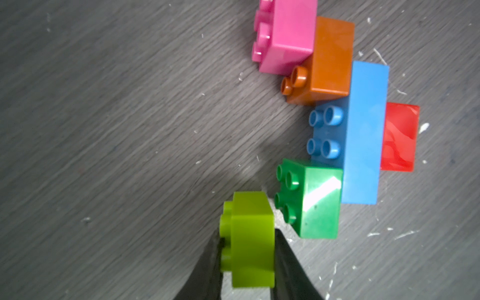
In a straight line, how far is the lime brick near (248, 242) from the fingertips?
2.4 centimeters.
